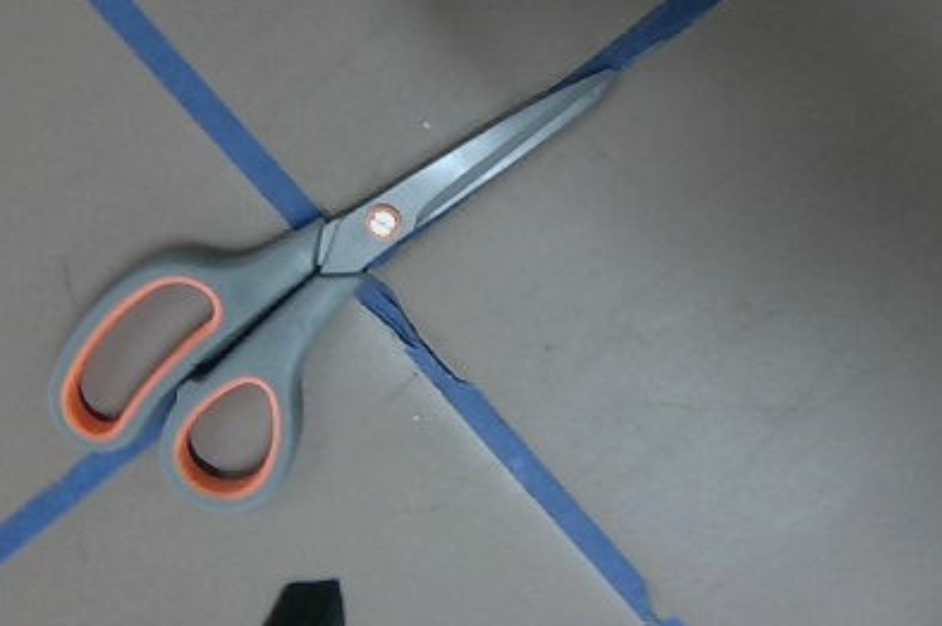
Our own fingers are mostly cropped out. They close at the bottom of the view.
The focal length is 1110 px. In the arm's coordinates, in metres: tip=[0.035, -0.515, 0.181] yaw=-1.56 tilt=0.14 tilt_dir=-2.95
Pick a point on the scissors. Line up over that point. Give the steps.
Scissors: at (209, 330)
Spot straight below the gripper: (614, 248)
Gap right in the picture ≈ -0.126 m
Gap up in the picture ≈ -0.023 m
Picture right, in the arm's axes = (cos(yaw), sin(yaw)) = (cos(-1.56), sin(-1.56)) = (0.011, -1.000)
Picture up, in the arm's axes = (-sin(yaw), cos(yaw)) = (1.000, 0.011)
Move = gap right × picture right + gap up × picture up = -0.126 × (0.011, -1.000) + (-0.023) × (1.000, 0.011) = (-0.024, 0.126) m
Target = tip + move = (0.035, -0.515) + (-0.024, 0.126) = (0.011, -0.389) m
Length of the move = √((-0.024)² + 0.126²) = 0.128 m
Lined up to begin with (within 0.02 m)? 0.128 ≥ 0.02, so no
